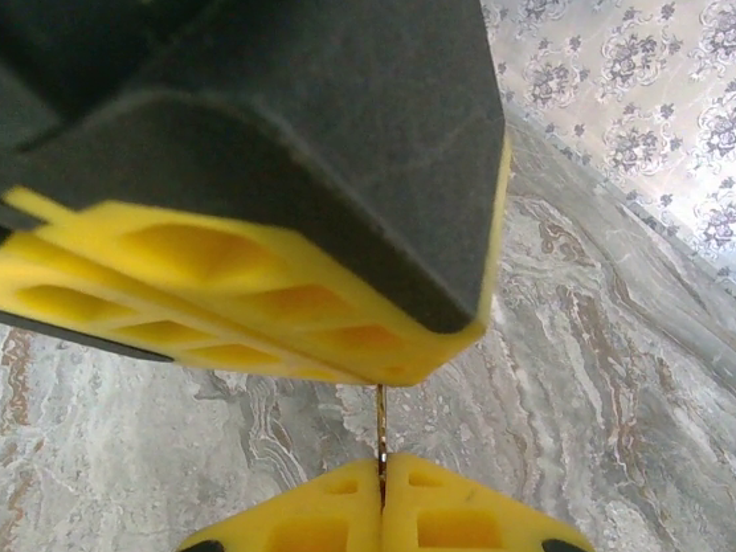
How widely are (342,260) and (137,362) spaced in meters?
0.230

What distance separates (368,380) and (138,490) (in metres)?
0.173

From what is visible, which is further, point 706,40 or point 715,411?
point 706,40

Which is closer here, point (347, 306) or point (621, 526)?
point (347, 306)

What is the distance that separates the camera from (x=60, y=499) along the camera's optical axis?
7.60 inches

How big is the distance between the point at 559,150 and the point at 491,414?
1.197 feet

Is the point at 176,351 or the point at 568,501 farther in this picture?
the point at 568,501

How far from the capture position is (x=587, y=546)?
6.1 centimetres

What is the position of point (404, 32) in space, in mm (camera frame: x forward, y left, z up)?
(43, -3, 20)

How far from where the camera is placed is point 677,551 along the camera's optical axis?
269mm

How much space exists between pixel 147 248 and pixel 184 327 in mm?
23

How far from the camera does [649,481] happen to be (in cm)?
29.4

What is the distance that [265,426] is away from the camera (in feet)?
0.784

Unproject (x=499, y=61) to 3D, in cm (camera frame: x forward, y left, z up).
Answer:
(59.3, -15.1, 24.6)

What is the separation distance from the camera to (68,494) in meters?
0.195

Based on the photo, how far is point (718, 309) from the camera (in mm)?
444

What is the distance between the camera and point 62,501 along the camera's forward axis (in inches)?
7.60
